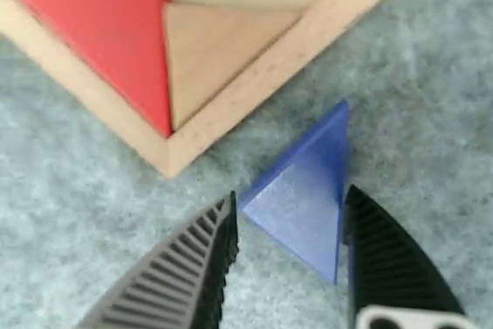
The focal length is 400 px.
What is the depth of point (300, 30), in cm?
10.3
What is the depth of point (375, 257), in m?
0.094
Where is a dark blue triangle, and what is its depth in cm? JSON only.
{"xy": [305, 197], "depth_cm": 12.0}
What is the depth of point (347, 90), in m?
0.118
